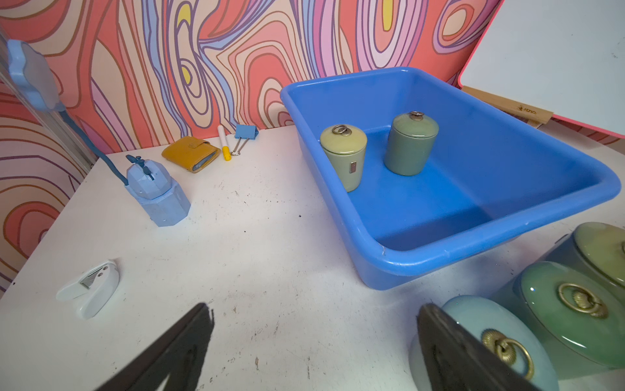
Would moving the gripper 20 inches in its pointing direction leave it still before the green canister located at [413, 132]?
No.
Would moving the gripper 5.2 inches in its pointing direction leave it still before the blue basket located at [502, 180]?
Yes.
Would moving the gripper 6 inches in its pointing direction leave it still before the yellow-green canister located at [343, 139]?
Yes.
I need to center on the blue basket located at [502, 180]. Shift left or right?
Right.
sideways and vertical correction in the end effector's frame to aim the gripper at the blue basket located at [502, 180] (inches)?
Right: 11.6 inches and down: 2.0 inches.
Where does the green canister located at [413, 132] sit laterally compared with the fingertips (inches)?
Right: 6.8 inches.
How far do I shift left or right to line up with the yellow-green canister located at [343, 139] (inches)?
Right: 1.9 inches.
